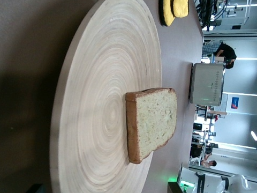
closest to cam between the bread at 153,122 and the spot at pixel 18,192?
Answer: The spot at pixel 18,192.
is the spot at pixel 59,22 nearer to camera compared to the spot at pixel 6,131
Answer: Nope.
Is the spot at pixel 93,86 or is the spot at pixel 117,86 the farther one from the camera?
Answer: The spot at pixel 117,86.
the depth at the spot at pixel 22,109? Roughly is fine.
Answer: About 6 inches.
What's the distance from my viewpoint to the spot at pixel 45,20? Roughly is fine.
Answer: About 7 inches.
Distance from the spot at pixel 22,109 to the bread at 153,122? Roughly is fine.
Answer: About 9 inches.
